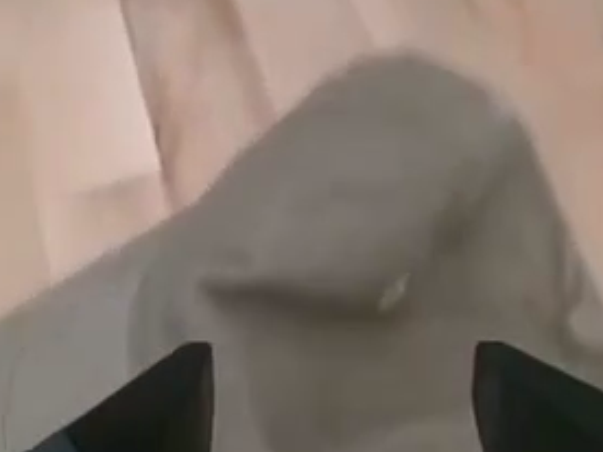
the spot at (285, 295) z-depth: 0.223 meters
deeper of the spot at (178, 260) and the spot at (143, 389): the spot at (178, 260)
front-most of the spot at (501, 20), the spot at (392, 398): the spot at (392, 398)
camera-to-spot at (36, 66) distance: 0.298 meters
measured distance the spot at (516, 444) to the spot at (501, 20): 0.243 meters
